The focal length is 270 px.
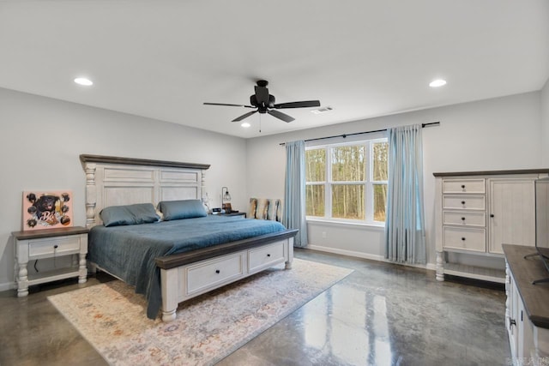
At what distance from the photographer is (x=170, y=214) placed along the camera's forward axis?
178 inches

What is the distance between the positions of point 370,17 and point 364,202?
11.5ft

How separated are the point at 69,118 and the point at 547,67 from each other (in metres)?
5.72

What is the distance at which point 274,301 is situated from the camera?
9.85ft

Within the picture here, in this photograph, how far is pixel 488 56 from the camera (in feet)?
8.09

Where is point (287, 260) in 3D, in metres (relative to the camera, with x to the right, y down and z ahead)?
(0.20, 1.15, 4.09)

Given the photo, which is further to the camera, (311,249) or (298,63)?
(311,249)

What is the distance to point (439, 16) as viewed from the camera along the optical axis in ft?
6.24

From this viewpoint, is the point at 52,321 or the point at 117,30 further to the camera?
the point at 52,321

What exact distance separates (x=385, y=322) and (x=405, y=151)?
2.70 metres

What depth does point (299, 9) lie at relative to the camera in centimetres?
184

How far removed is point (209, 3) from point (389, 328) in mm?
2927

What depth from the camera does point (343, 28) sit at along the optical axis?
206 cm

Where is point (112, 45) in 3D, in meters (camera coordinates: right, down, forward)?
(-1.35, -1.15, 2.28)

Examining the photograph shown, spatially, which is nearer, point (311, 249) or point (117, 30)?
point (117, 30)

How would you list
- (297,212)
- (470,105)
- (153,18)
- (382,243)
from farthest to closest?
(297,212)
(382,243)
(470,105)
(153,18)

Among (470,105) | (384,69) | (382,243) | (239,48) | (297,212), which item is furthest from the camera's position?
(297,212)

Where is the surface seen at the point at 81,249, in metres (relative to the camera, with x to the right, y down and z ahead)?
(-2.50, 0.86, 3.53)

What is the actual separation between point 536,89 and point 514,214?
1576mm

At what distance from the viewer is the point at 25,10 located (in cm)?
184

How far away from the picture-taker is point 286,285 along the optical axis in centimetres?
345

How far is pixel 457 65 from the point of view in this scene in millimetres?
2660

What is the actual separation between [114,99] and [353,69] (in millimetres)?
3083
